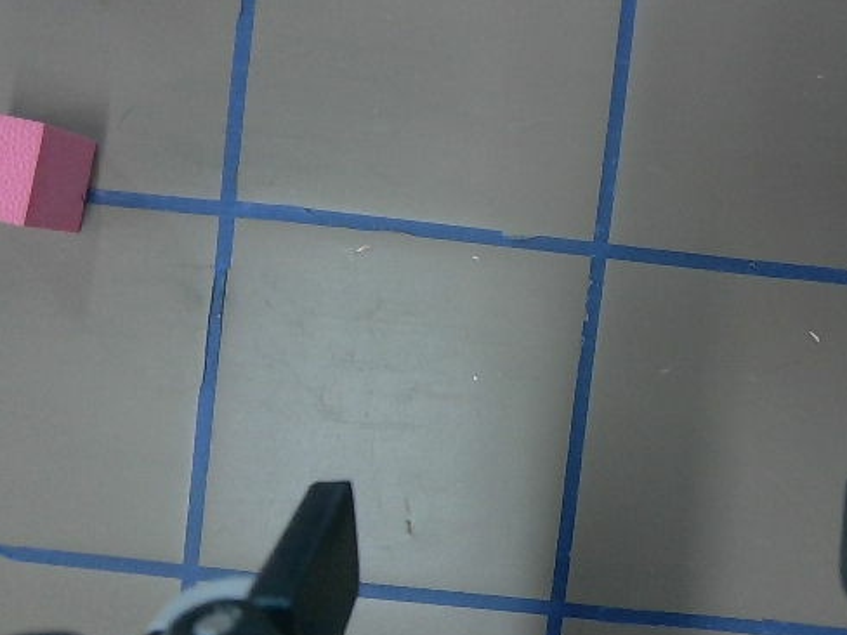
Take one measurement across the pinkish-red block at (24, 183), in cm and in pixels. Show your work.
Actual size ~ 5.9 cm
Opposite edges: (16, 224), (36, 122)
Apparent size = sqrt((36 - 16)**2 + (224 - 122)**2) = 104 px
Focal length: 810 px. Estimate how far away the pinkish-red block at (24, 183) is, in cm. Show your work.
Distance from the camera = focal length * actual size / apparent size = 810 * 5.9 / 104 = 46.0 cm
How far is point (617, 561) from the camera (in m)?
0.533
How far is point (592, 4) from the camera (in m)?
0.520
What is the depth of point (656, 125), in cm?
52.4
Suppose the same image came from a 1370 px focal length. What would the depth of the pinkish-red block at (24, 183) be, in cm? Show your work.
Distance from the camera = focal length * actual size / apparent size = 1370 * 5.9 / 104 = 77.7 cm
